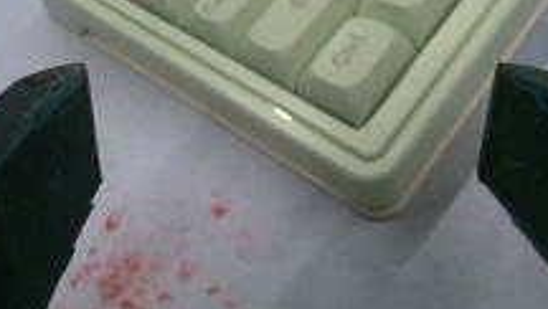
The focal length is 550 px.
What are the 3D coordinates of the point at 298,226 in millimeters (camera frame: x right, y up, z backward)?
(6, -18, -137)

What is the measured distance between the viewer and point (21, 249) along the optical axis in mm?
77

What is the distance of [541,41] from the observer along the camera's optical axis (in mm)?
138

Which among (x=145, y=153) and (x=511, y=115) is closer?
(x=511, y=115)

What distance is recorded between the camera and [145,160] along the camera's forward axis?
0.523 feet

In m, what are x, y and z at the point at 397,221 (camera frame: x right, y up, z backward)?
(0.029, -0.016, -0.130)

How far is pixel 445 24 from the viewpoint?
123 mm

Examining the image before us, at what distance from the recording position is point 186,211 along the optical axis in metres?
0.148

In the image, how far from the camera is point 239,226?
0.141 m

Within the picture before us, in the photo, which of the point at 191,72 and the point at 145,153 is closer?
the point at 191,72

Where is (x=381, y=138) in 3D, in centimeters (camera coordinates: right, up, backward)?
(2.3, 0.3, -11.6)

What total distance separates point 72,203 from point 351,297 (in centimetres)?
6.5

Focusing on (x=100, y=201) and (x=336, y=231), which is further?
(x=100, y=201)

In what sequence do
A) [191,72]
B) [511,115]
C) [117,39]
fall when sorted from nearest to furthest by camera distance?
[511,115]
[191,72]
[117,39]

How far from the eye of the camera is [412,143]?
0.116 meters

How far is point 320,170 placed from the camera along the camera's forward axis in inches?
5.02

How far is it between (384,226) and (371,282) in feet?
0.044

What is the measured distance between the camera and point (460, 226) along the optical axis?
125mm

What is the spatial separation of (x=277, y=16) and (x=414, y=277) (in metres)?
0.067

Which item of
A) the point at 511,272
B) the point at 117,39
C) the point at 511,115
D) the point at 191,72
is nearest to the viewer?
the point at 511,115

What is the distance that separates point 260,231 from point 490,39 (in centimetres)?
7.1

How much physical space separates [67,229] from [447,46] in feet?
0.282

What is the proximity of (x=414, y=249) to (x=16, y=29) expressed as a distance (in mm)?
167
